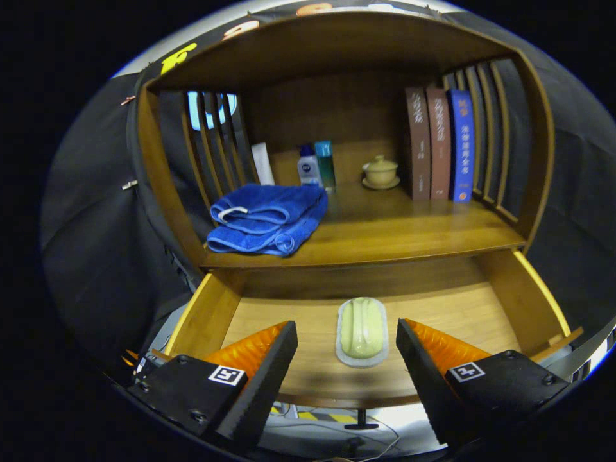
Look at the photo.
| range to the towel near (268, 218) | 31.7 cm |
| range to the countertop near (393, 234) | 28.8 cm |
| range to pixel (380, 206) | 38.1 cm |
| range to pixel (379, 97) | 39.1 cm |
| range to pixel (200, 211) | 105.3 cm |
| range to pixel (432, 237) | 25.8 cm |
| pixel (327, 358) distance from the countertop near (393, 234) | 23.2 cm |
